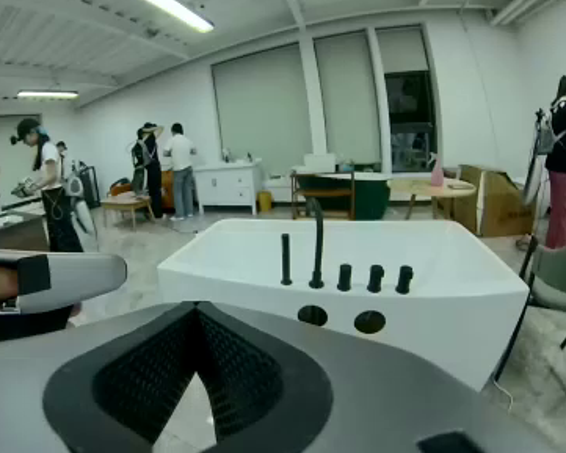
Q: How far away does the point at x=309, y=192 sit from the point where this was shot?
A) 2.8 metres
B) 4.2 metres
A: A
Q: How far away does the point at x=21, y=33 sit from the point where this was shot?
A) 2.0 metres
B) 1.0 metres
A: B
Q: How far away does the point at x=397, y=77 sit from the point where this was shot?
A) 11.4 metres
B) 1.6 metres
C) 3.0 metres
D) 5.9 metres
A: C
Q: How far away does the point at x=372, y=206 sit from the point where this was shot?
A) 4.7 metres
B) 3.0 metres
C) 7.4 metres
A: B
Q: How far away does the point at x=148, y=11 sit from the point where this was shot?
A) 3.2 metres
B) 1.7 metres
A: B
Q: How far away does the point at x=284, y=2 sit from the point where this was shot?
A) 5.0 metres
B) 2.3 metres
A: B
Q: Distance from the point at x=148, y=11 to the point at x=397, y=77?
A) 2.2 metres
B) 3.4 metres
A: B
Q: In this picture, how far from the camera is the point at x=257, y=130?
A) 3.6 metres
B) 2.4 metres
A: A
